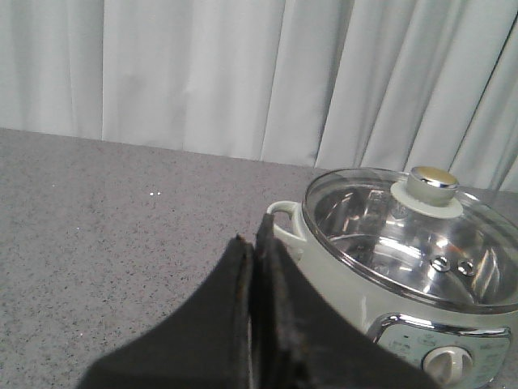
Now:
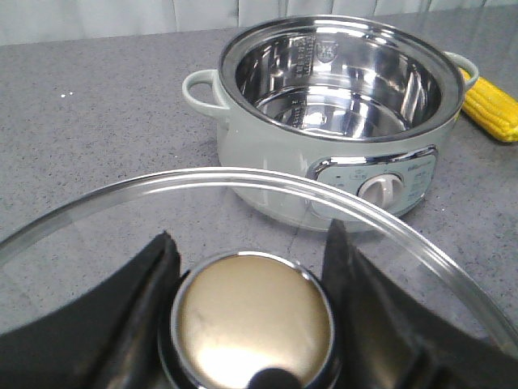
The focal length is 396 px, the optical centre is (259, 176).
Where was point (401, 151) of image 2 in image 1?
[473, 326]
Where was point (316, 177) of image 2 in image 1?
[381, 332]
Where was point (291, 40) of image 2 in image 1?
[371, 192]
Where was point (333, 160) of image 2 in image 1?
[402, 317]
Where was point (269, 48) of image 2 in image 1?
[351, 194]
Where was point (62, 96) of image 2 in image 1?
[151, 194]
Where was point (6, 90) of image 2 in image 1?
[106, 178]
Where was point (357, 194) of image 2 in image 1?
[422, 360]
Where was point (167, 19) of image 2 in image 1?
[254, 149]
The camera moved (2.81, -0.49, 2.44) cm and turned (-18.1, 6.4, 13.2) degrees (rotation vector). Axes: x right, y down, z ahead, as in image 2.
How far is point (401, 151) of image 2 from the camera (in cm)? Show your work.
In image 1: (473, 326)
Lens distortion: small
With the camera's turn undone = (473, 326) rotated by (18.1, -6.4, -13.2) degrees = (423, 149)
Disparity in x = 423 - 401 = 22 px
Pixels from centre = 423 - 259 = 164 px
Depth = (focal length × move right - pixels from centre × move ahead) / disparity = (396 × 2.81 - 164 × 2.44) / 22 = (1112.76 - 400.16) / 22 = 712.6 / 22 = 32.4 cm
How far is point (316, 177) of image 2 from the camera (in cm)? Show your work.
In image 1: (381, 332)
Lens distortion: small
With the camera's turn undone = (381, 332) rotated by (18.1, -6.4, -13.2) degrees = (344, 174)
Disparity in x = 344 - 316 = 28 px
Pixels from centre = 344 - 259 = 85 px
Depth = (focal length × move right - pixels from centre × move ahead) / disparity = (396 × 2.81 - 85 × 2.44) / 28 = (1112.76 - 207.4) / 28 = 905.36 / 28 = 32.3 cm
